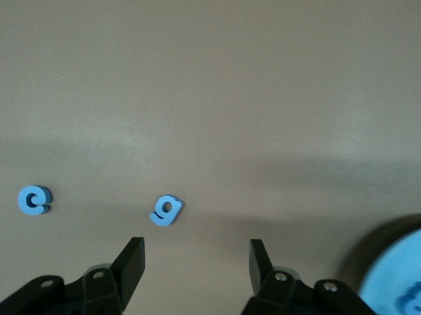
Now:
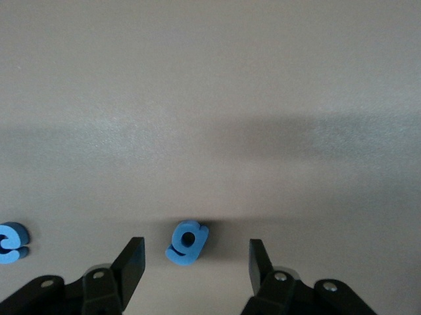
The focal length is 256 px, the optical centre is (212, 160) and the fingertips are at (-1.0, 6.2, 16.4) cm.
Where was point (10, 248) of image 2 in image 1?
[37, 203]
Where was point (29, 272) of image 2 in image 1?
[48, 224]
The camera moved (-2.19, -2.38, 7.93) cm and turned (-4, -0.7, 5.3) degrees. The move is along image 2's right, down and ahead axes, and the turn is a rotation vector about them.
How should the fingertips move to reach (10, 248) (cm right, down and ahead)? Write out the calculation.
Match in image 1: (37, 203)
Lens distortion: small
Corrected for the turn = (37, 203) rotated by (4, 0.7, -5.3) degrees = (47, 200)
Disparity in y = 200 - 248 = -48 px
Pixels from centre = 200 - 160 = 40 px
Depth = (focal length * move down - pixels from centre * move ahead) / disparity = (256 * (-2.38) - 40 * 7.93) / (-48) = (-609.28 - 317.2) / (-48) = -926.48 / (-48) = 19.3 cm
Right of the camera: about -15.4 cm
Down from the camera: about 6.7 cm
Offset = (right, down, depth) - fingertips = (-15.4, 6.7, 19.3) - (-1.0, 6.2, 16.4) = (-14.4, 0.5, 2.9) cm
Would closing now pinch that exact spot? no
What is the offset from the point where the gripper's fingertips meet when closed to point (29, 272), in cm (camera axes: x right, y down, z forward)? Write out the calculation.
Match in image 1: (48, 224)
Lens distortion: small
Corrected for the turn = (48, 224) rotated by (4, 0.7, -5.3) degrees = (61, 219)
Disparity in y = 219 - 272 = -53 px
Pixels from centre = 219 - 160 = 59 px
Depth = (focal length * move down - pixels from centre * move ahead) / disparity = (256 * (-2.38) - 59 * 7.93) / (-53) = (-609.28 - 467.87) / (-53) = -1077.15 / (-53) = 20.3 cm
Right of the camera = (x - centre x) * depth / focal length = (29 - 212) * 20.3 / 256 = -14.5 cm
Down from the camera = (y - centre y) * depth / focal length = (272 - 160) * 20.3 / 256 = 8.9 cm
Offset = (right, down, depth) - fingertips = (-14.5, 8.9, 20.3) - (-1.0, 6.2, 16.4) = (-13.5, 2.7, 3.9) cm
Would closing now pinch that exact spot? no
